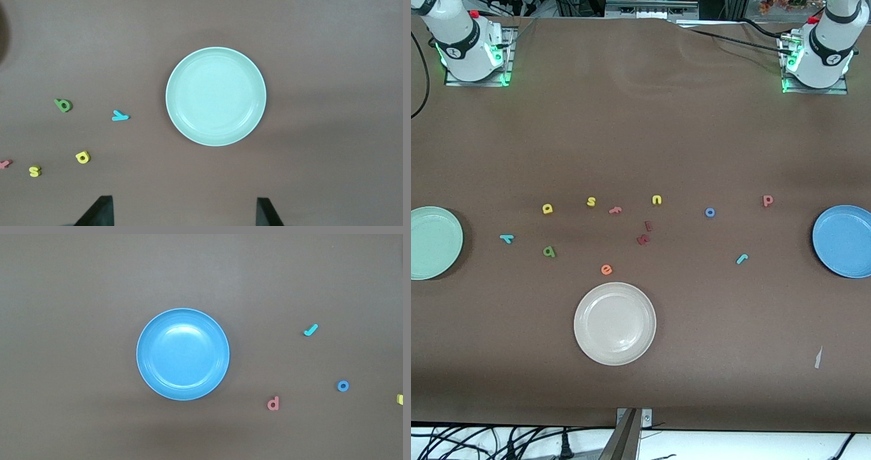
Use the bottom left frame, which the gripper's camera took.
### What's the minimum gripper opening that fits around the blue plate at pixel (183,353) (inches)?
8in.

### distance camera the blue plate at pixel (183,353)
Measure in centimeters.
61cm.

